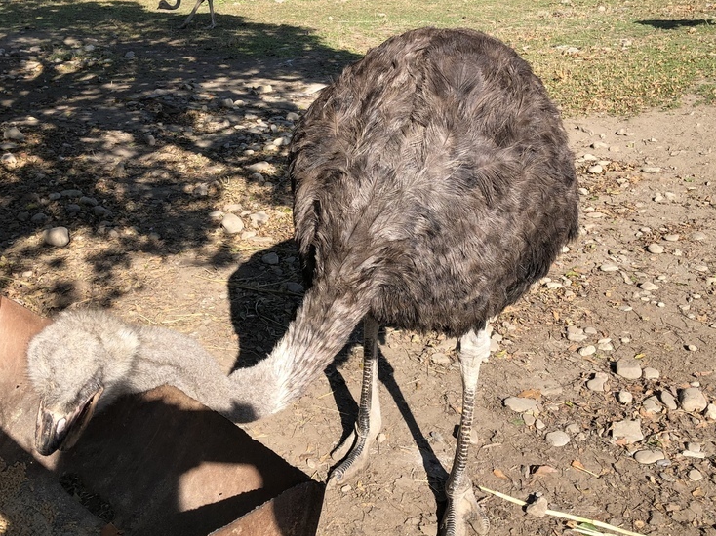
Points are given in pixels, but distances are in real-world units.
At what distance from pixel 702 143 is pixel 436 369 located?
4.52 metres

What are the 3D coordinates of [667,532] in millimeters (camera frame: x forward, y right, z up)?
(3303, 1329, -1137)

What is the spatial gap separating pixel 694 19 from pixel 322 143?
12.6 meters

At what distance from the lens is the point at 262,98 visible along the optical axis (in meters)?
8.95

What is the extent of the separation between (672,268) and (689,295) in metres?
0.39

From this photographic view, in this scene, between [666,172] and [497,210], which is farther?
[666,172]

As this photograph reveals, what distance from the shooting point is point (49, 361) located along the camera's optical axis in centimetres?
260

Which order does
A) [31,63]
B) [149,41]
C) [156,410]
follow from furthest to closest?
[149,41] > [31,63] > [156,410]

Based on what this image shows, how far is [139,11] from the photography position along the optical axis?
15.5m

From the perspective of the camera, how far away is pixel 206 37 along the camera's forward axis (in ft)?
42.0

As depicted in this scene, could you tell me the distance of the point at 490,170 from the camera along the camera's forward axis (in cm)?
295

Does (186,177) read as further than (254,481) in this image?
Yes

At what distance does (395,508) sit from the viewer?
347 cm

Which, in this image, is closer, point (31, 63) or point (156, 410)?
point (156, 410)

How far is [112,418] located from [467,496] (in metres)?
1.60

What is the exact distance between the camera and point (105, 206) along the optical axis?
589cm

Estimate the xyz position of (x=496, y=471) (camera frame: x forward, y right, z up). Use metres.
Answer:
(3.65, 0.66, -0.98)

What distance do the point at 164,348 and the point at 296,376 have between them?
1.79ft

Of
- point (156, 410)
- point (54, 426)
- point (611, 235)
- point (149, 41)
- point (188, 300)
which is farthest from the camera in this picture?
point (149, 41)

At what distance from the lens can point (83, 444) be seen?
129 inches

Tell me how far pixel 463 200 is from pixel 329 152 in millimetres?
621

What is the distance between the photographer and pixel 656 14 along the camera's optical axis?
14.2 metres

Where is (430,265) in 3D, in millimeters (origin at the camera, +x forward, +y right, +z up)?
(2774, 268, 10)
